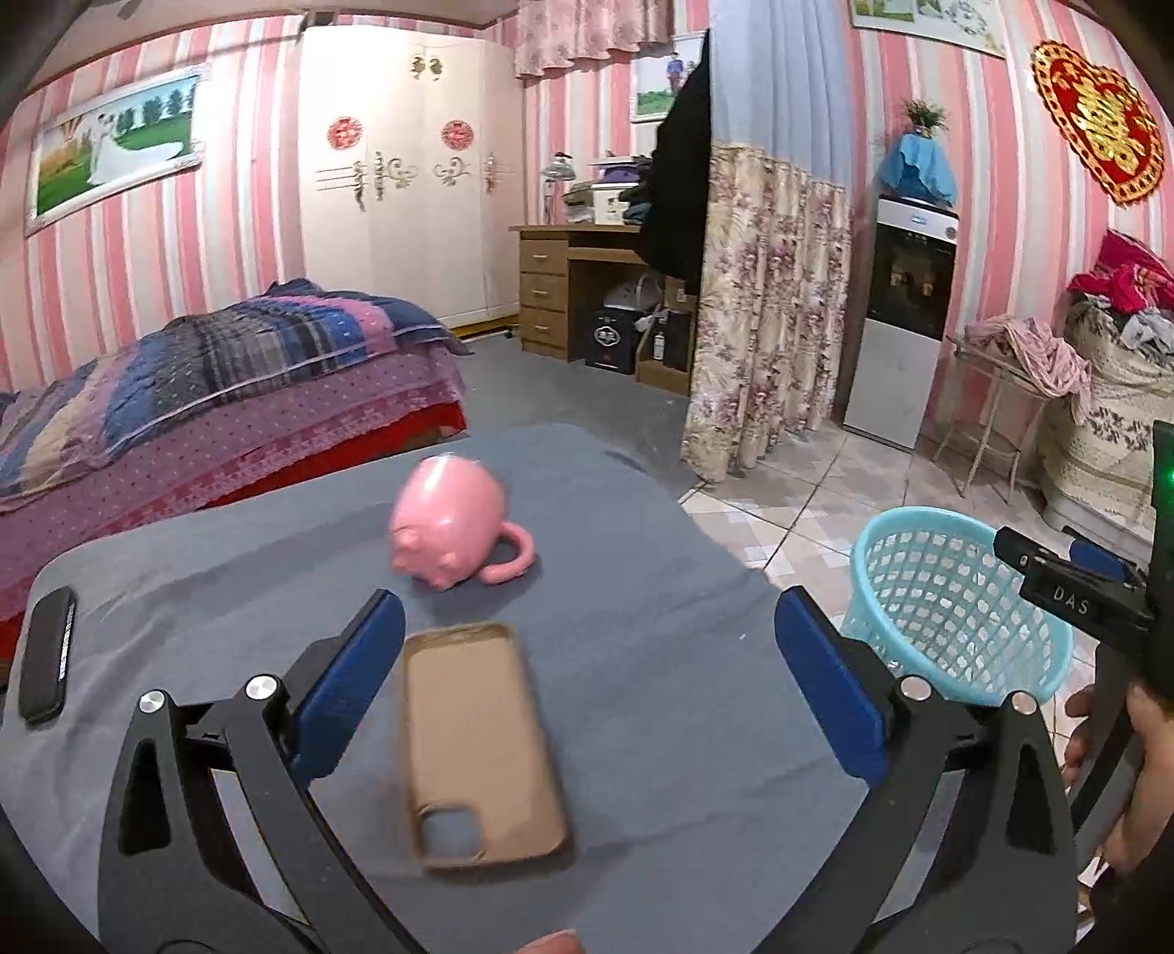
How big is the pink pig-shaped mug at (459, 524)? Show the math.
Physical size ≈ 8.6 cm
Endpoints: (451, 454), (466, 580)
Size in pixels = sqrt((466 - 451)^2 + (580 - 454)^2) = 127 px
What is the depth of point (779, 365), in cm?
123.7
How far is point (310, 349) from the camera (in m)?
0.955
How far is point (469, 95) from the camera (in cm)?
209.4
